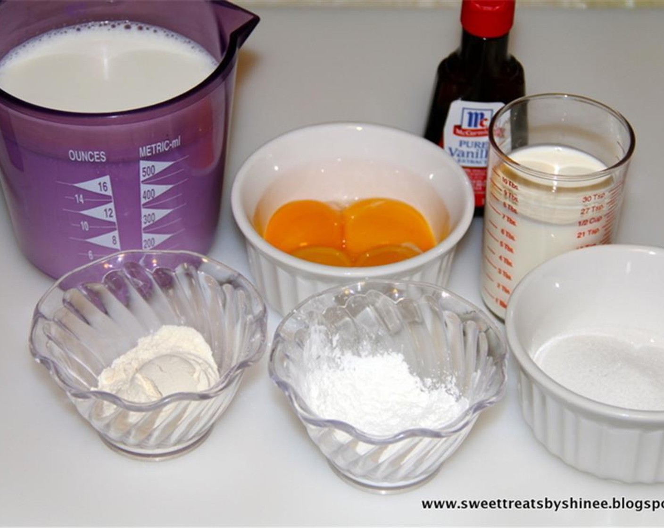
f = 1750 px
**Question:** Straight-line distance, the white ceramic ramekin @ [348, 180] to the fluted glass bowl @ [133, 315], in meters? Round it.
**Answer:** ~0.11 meters.

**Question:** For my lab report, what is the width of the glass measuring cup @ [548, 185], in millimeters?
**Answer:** ~56 millimeters.

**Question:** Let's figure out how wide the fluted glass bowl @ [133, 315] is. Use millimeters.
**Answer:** ~91 millimeters.

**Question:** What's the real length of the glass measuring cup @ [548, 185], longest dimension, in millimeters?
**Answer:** ~91 millimeters.

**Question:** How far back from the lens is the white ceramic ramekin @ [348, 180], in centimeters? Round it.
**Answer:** ~74 centimeters.

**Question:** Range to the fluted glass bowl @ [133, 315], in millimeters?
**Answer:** ~688 millimeters.

